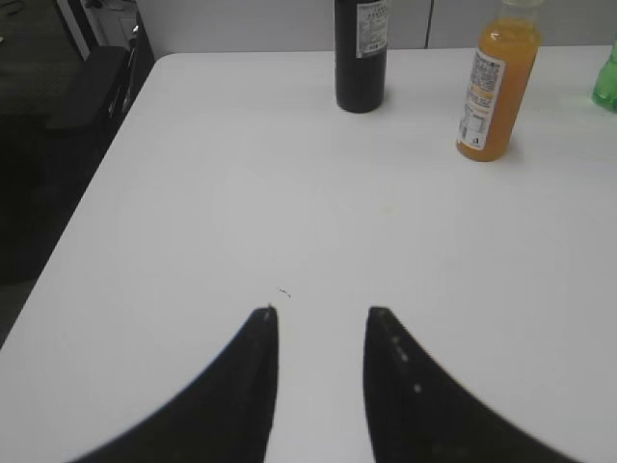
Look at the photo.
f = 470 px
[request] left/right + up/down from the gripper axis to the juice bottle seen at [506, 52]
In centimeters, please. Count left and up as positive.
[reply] [-16.5, 6.1]
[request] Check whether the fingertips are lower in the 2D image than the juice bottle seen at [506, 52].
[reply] yes
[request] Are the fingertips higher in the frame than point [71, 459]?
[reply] yes
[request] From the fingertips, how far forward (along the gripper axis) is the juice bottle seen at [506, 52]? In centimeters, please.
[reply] 33.6
